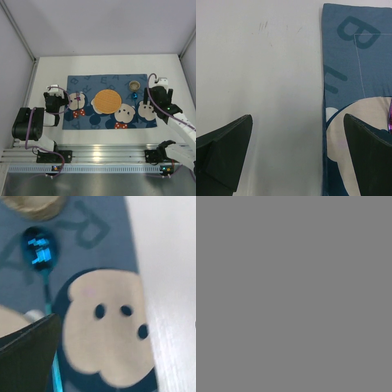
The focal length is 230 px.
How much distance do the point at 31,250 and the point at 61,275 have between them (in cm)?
4.3

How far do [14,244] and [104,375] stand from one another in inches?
7.38

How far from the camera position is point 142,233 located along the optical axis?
0.933ft

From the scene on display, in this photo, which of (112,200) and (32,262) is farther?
(112,200)

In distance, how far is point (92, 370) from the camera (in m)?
0.27

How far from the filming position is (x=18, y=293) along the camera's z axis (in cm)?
28.3

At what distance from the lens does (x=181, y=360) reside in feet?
0.88

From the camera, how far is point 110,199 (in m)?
0.29

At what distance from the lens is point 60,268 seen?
11.16 inches

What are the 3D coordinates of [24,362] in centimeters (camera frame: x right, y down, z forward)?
(-3.2, 3.0, 10.8)

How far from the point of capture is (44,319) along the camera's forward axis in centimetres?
13.9

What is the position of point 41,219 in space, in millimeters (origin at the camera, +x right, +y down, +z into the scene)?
(-65, -89, 280)

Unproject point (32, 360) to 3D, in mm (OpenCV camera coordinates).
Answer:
(-31, 32, 116)

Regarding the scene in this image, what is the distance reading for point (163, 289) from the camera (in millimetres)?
277

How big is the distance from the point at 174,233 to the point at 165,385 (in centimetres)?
19.0

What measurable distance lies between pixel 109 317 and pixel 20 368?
0.18 metres

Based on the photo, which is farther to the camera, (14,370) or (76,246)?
(76,246)

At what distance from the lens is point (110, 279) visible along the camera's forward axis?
0.28 metres

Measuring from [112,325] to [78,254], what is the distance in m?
0.09

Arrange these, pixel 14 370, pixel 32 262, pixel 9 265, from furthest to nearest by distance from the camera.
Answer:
pixel 9 265
pixel 32 262
pixel 14 370

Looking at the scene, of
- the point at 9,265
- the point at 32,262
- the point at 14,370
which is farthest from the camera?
the point at 9,265
